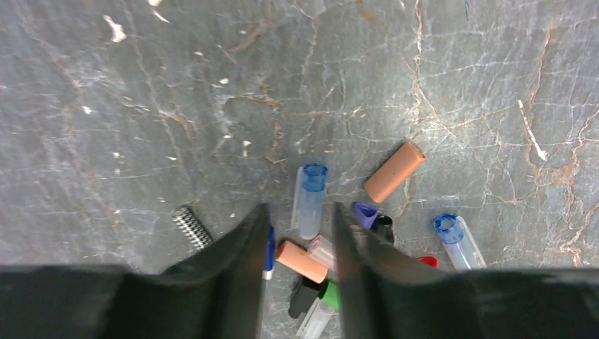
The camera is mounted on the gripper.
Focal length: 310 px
Looking at the gripper, is the green cap off to its left or its right? Reply in plain English.
From the hand's current position, the green cap is to the right.

